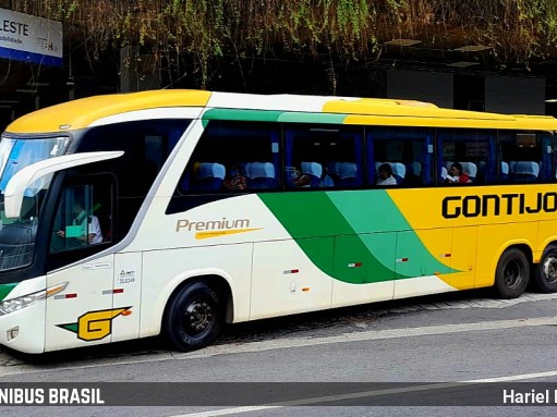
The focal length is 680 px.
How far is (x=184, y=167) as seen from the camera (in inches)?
319

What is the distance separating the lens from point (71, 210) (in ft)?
24.2

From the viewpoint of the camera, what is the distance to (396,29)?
13.5 m

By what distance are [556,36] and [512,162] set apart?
3689 mm

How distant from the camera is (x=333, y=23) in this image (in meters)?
12.1

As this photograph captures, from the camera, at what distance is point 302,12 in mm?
11753

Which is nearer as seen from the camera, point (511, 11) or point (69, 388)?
point (69, 388)

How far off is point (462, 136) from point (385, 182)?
188 cm

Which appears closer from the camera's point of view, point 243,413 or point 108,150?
point 243,413

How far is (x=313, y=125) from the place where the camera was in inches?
363

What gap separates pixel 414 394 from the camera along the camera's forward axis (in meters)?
6.49

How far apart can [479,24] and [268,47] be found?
4292 mm

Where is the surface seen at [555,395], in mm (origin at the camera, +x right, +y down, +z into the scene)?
(2608, 1766, 6375)

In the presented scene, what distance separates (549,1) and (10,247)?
11118mm

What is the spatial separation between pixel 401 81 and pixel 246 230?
11.6m

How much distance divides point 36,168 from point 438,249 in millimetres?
6371

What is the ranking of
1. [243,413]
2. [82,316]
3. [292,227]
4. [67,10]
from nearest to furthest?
1. [243,413]
2. [82,316]
3. [292,227]
4. [67,10]

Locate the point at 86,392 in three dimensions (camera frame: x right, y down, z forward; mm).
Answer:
(-1853, 1780, 6600)

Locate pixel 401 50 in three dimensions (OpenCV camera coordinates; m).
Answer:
(2.90, -3.72, 15.98)

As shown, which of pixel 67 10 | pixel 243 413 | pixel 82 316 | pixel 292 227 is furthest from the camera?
pixel 67 10

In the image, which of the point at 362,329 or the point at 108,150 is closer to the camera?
the point at 108,150

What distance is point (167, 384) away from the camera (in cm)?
686

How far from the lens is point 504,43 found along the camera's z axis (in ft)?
46.5
